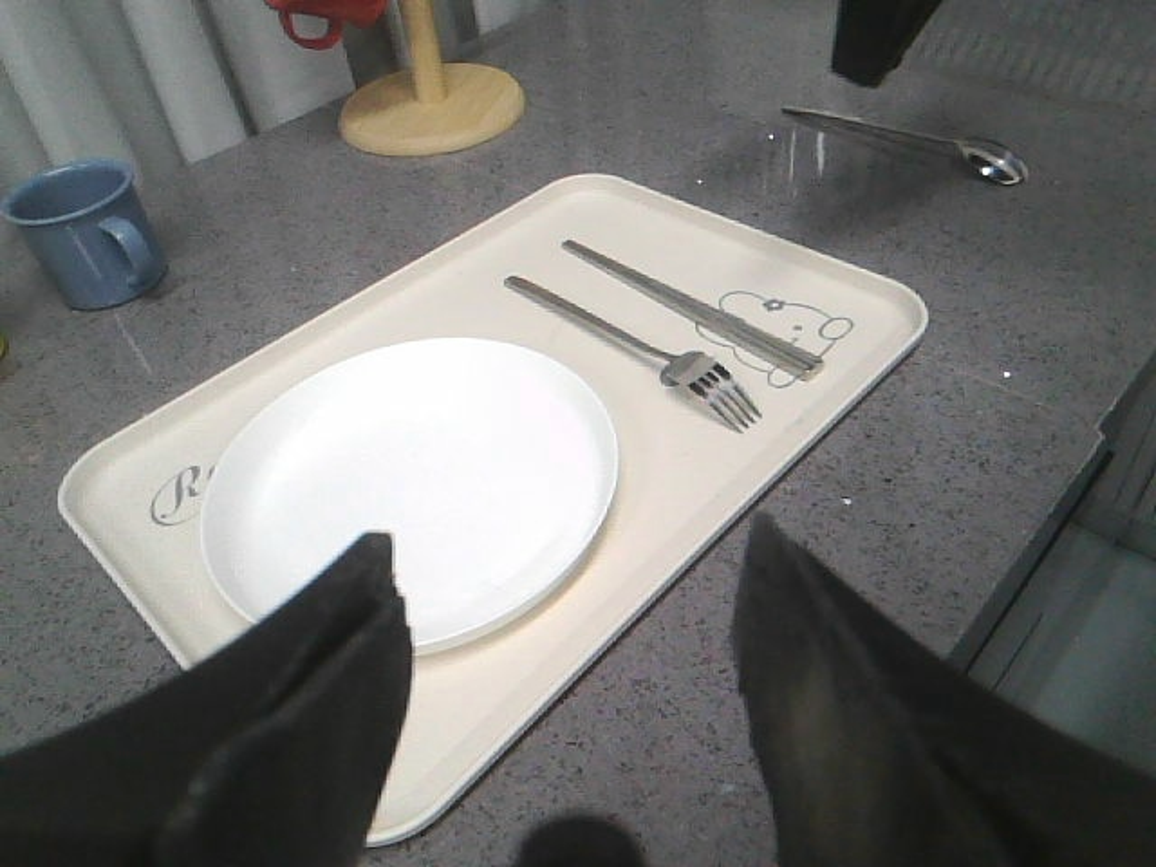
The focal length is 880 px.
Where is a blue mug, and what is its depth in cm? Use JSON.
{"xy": [78, 212], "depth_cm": 51.4}
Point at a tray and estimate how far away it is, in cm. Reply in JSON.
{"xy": [130, 495], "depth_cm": 42.8}
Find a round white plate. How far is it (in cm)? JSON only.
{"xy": [463, 447], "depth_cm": 42.6}
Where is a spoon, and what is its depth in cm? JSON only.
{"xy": [985, 154], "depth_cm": 56.8}
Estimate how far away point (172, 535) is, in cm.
40.6
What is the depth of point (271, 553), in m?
0.388
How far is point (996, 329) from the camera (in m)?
0.450
